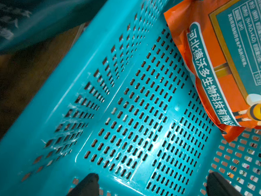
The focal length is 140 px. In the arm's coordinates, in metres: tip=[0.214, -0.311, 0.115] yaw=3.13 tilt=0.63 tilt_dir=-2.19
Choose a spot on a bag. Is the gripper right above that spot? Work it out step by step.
Bag: at (259, 56)
Going straight down, the gripper lands at: (122, 145)
Offset right in the image ~ 0.109 m
Offset up in the image ~ 0.093 m
Image right, in the arm's axes = (cos(yaw), sin(yaw)) = (cos(3.13), sin(3.13)) = (-1.000, 0.012)
Image up, in the arm's axes = (-sin(yaw), cos(yaw)) = (-0.012, -1.000)
Move = offset right * image right + offset up * image up = 0.109 * (-1.000, 0.012) + 0.093 * (-0.012, -1.000) = (-0.110, -0.092) m
New position = tip + move = (0.214, -0.311) + (-0.110, -0.092) = (0.104, -0.403) m
Length of the move = sqrt((-0.110)**2 + (-0.092)**2) = 0.143 m
Lined up (within 0.02 m)? 0.143 >= 0.02, so no
